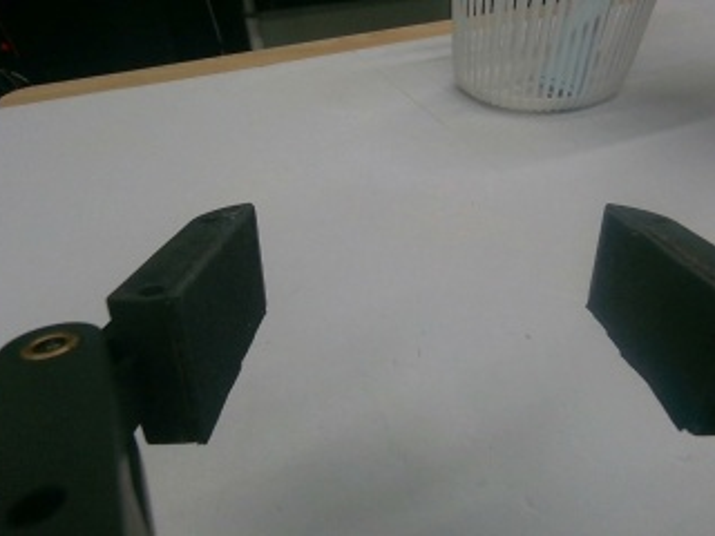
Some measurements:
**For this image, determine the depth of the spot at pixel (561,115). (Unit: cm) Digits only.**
31.3

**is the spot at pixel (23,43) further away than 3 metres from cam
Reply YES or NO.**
NO

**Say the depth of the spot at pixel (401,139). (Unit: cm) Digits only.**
29.9

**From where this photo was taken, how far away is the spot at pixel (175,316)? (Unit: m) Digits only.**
0.076

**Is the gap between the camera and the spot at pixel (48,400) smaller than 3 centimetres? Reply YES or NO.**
NO

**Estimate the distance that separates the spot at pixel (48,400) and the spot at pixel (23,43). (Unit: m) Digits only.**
1.905

